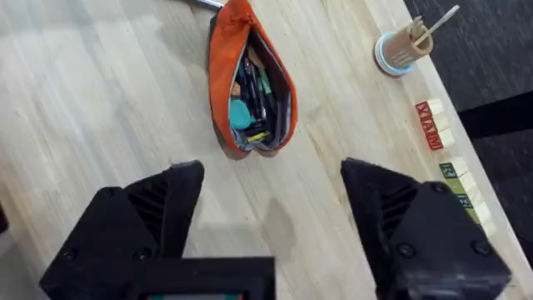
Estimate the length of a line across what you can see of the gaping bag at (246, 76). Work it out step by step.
True size ≈ 10.7 cm
Edges: (208, 81), (287, 72)
Size in pixels = sqrt((287 - 208)^2 + (81 - 72)^2) = 80 px
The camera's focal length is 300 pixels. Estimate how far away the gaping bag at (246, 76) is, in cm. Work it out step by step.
Depth = focal length * true size / size in pixels = 300 * 10.7 / 80 = 40.1 cm
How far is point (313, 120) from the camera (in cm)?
50.5
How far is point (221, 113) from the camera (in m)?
0.376
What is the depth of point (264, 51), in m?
0.409
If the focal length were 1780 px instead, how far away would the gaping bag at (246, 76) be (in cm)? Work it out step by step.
Depth = focal length * true size / size in pixels = 1780 * 10.7 / 80 = 238.1 cm
